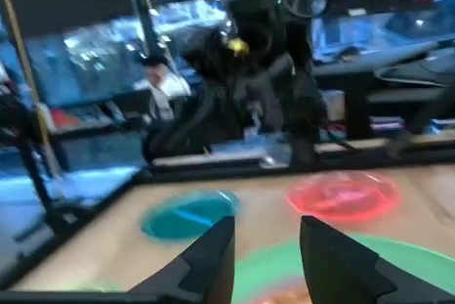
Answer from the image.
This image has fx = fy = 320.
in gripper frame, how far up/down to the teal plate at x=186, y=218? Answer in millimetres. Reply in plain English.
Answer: The TCP, moving up or down in the end effector's frame to center on the teal plate at x=186, y=218, needs to go 182 millimetres down.
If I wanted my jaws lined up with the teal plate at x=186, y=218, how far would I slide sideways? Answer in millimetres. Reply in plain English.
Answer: Measured sideways from the fingers, the position of the teal plate at x=186, y=218 is 92 millimetres left.
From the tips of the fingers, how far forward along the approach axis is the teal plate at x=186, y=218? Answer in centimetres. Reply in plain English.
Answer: Only counting the approach direction, the teal plate at x=186, y=218 is forward of the fingertip plane by 34.8 centimetres.
